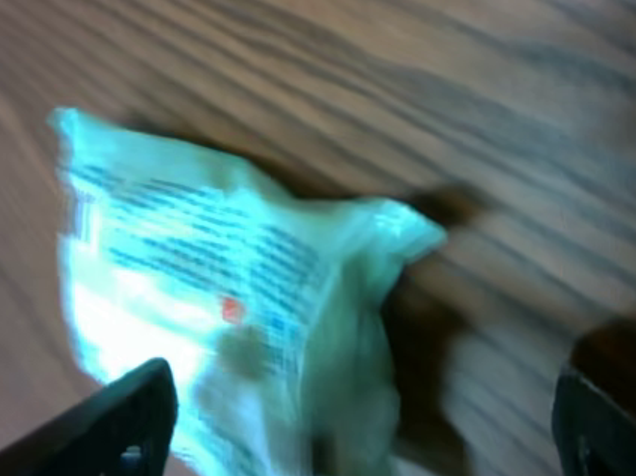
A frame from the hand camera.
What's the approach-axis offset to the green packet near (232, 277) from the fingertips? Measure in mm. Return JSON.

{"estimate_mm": 16}

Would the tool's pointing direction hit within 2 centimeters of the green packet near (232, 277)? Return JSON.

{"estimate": false}

